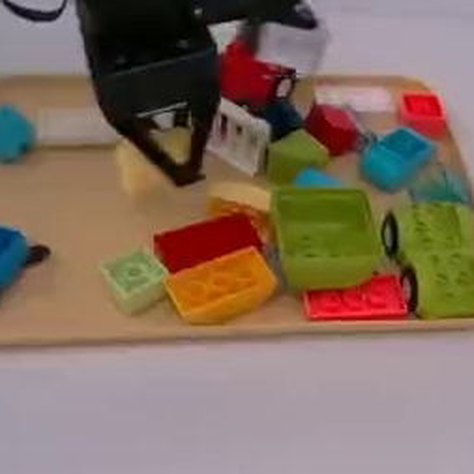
How far does the yellow block at (212, 293) extend at its longest (centimetres)?
6.3
Is the yellow block at (212, 293) more than 8 centimeters in width? Answer yes or no.
No.
